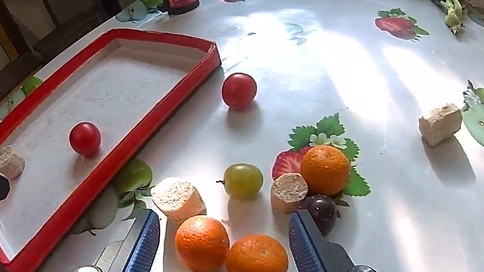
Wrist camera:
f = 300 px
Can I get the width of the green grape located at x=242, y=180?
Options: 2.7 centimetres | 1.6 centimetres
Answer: 2.7 centimetres
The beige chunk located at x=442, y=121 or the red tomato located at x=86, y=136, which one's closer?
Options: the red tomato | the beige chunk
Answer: the beige chunk
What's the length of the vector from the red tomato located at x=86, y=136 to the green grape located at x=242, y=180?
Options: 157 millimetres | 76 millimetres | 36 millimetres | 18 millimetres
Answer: 157 millimetres
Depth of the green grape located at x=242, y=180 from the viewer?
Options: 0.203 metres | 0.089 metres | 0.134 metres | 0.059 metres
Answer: 0.203 metres
